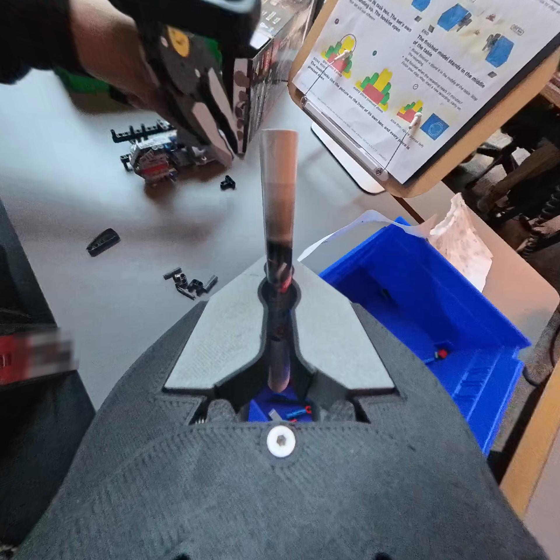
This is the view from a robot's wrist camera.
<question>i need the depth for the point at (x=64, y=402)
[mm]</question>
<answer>316</answer>
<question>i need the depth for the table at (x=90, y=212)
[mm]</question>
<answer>319</answer>
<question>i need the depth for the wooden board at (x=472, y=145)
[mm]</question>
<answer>341</answer>
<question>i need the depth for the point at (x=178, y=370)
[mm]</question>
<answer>68</answer>
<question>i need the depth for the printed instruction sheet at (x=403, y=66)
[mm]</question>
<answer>356</answer>
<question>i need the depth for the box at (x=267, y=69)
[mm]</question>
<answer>389</answer>
